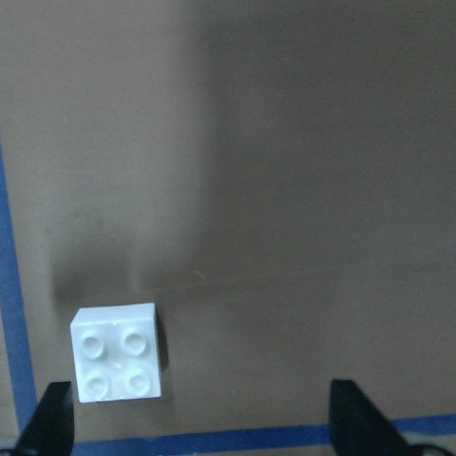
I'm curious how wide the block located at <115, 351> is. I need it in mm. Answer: 31
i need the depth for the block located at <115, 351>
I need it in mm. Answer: 165
